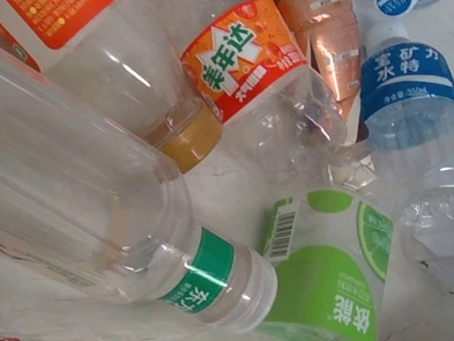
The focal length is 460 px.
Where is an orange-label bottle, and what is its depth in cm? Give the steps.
Pixel: (247, 49)
Opposite edges: (216, 20), (266, 88)
Size in pixels = sqrt((266 - 216)**2 + (88 - 20)**2) = 84 px
Real size ~ 4.0 cm
Distance from the camera = focal length * real size / size in pixels = 460 * 4.0 / 84 = 21.9 cm
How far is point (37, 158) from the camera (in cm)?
14.9
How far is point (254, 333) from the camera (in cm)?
25.6
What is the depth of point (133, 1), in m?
0.18
